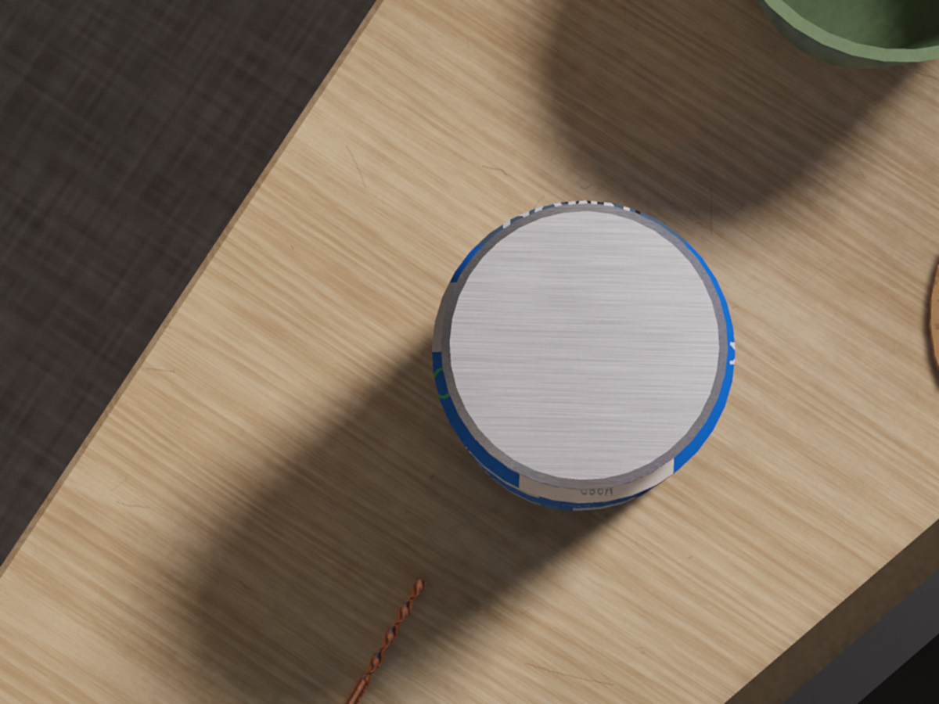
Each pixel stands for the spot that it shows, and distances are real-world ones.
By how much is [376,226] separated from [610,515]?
0.322ft

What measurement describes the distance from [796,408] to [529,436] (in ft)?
0.503

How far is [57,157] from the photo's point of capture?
1.609m

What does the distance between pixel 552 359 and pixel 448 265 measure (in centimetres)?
14.3

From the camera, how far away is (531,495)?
712 millimetres

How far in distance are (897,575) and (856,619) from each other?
28 mm

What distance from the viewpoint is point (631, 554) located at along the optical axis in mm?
806

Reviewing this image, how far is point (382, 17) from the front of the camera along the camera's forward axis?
0.818 metres

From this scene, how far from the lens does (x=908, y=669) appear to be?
79.9 cm

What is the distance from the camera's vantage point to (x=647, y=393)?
673 millimetres

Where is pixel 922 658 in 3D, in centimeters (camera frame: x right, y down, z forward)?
(11.8, 8.0, 79.9)

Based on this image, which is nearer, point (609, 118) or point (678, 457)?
point (678, 457)

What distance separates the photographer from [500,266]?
676mm

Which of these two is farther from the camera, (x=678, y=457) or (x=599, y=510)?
(x=599, y=510)

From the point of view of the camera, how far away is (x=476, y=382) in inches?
26.54

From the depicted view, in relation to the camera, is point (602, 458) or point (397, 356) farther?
point (397, 356)

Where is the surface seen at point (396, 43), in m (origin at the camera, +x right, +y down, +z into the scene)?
(-0.019, -0.082, 0.817)
